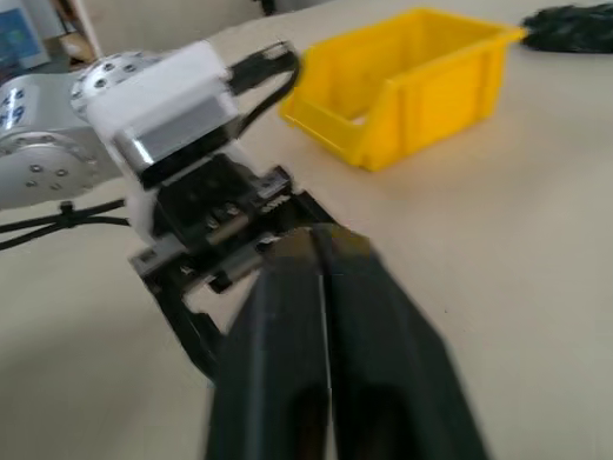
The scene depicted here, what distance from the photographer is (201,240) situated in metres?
0.194

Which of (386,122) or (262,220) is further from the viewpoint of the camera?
(386,122)

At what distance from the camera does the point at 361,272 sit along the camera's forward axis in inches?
2.85

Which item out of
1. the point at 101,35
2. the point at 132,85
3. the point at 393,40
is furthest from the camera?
the point at 101,35

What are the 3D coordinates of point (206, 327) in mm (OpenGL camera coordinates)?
(-41, -40, -190)

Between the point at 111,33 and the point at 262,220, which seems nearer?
the point at 262,220

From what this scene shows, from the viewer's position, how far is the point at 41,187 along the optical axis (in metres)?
0.243

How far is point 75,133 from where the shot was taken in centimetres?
22.5

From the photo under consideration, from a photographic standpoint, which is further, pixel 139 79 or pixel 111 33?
pixel 111 33

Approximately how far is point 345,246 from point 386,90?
316mm

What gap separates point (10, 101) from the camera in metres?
0.230

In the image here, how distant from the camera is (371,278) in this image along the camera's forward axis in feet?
0.234

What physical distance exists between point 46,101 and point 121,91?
0.237ft

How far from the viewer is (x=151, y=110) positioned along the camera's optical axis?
0.609 feet

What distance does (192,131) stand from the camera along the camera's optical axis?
19.4 cm

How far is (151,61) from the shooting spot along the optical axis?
197 millimetres

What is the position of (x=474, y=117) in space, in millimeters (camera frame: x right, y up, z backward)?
(167, 113, -462)

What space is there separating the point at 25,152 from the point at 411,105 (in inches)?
11.49

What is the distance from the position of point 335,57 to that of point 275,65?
0.274m

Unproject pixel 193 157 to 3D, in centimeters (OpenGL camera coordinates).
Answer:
(-5.1, 3.3, -20.6)

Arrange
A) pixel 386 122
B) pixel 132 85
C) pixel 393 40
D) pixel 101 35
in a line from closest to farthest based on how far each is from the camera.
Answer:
pixel 132 85 < pixel 386 122 < pixel 393 40 < pixel 101 35

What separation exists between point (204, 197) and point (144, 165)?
0.094 feet

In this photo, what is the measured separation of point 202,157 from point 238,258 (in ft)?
0.164
